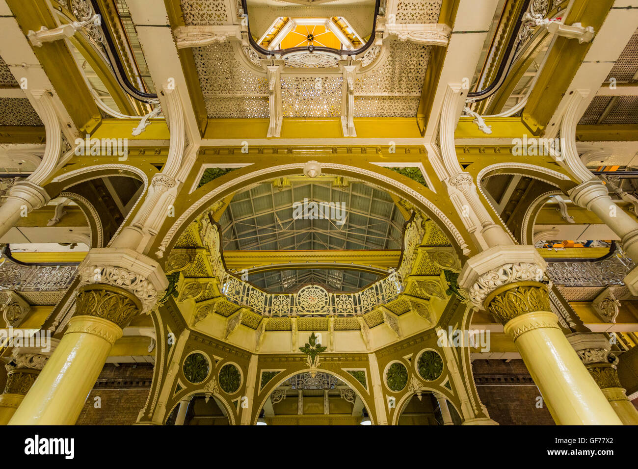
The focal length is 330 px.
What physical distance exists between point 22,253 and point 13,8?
8.64 m

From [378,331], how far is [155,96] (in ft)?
26.2

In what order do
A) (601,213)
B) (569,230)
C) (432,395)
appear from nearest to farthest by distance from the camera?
(601,213), (569,230), (432,395)

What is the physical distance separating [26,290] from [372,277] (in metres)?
14.8

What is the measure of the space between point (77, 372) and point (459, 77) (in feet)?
21.9

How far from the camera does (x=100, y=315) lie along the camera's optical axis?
151 inches

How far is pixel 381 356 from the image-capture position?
9.28 m

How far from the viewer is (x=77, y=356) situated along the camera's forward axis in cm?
349

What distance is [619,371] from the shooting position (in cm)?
805

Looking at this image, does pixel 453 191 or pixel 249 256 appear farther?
pixel 249 256

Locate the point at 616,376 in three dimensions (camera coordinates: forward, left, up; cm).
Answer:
(559, -508, -241)

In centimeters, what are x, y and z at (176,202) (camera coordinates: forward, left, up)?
(535, 232, 52)

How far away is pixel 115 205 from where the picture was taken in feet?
23.9

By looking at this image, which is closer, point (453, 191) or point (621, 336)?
point (453, 191)

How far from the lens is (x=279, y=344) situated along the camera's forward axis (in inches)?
378

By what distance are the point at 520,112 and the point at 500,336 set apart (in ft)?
20.8

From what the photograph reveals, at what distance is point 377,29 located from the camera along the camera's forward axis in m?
5.52

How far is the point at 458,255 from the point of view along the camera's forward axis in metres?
4.90

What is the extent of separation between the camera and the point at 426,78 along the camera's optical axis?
611 cm

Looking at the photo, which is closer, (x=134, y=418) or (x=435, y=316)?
(x=435, y=316)

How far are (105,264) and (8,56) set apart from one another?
364 cm

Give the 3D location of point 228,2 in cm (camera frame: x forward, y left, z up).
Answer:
(503, 139, 356)

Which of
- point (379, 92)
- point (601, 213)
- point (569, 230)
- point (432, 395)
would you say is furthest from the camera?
point (432, 395)
